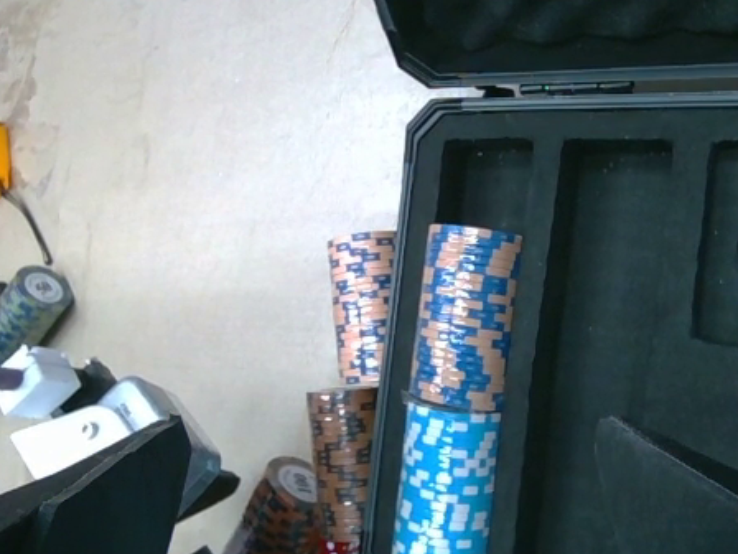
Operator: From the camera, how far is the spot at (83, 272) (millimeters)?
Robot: 517mm.
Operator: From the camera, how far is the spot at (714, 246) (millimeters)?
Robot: 238mm.
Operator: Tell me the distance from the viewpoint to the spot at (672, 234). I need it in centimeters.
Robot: 23.7cm.
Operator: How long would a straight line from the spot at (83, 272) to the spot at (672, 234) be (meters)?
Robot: 0.415m.
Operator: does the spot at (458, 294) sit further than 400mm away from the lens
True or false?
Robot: False.
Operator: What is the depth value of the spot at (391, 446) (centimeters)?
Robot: 29.9cm.
